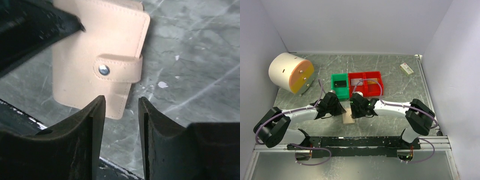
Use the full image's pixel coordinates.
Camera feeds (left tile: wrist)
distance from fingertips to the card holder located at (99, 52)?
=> 44mm
